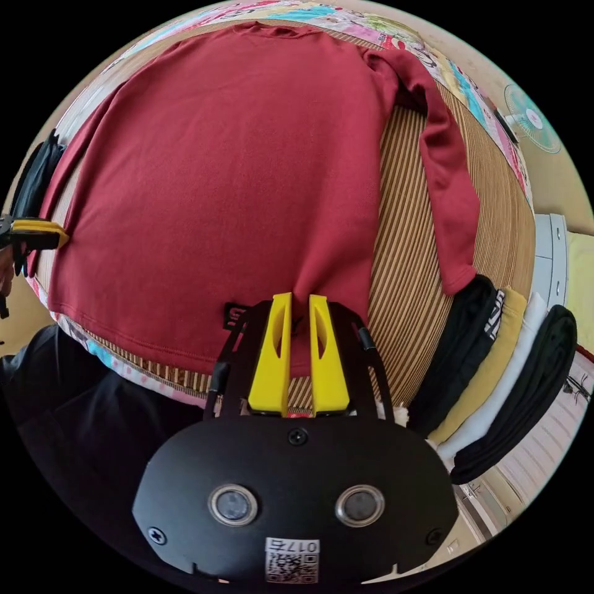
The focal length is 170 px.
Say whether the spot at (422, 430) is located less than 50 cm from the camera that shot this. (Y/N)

Y

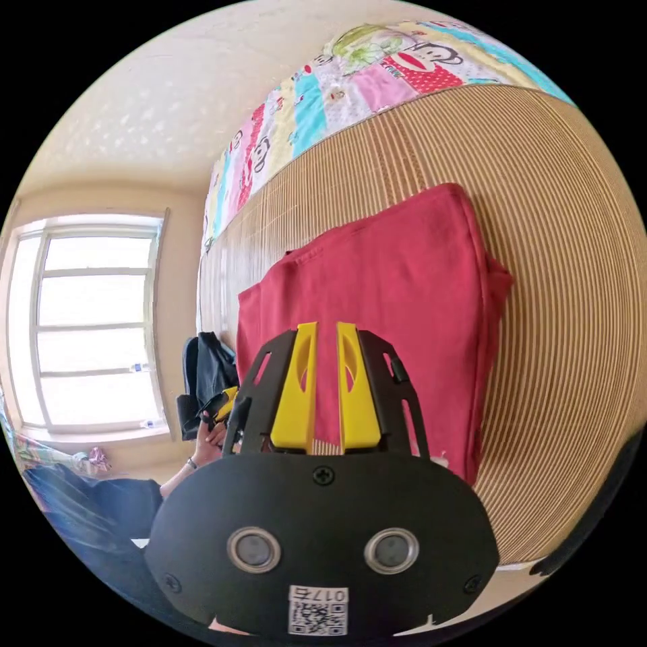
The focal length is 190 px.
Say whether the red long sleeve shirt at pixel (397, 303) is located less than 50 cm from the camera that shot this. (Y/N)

Y

